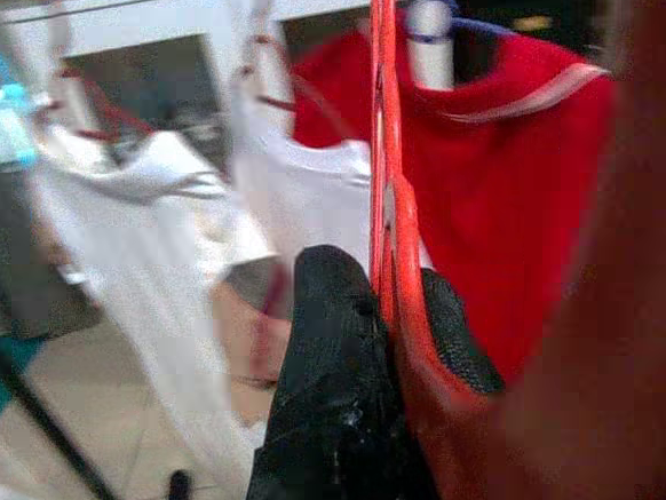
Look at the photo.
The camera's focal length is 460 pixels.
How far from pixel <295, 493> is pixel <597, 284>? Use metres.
0.049
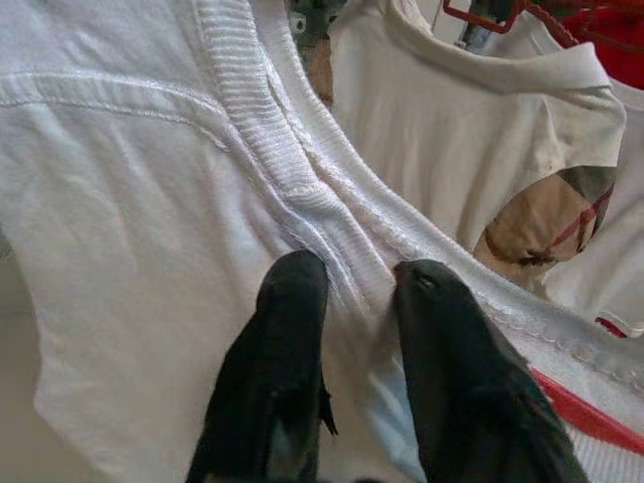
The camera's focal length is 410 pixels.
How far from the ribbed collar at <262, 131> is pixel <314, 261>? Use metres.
0.035
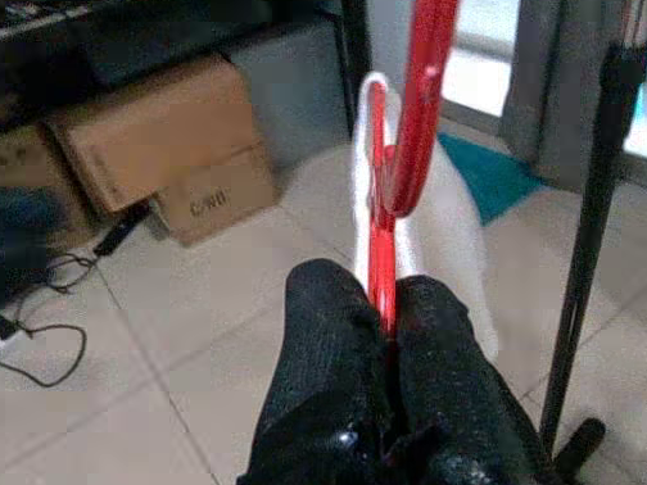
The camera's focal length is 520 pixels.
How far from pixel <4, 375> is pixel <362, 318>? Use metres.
1.374
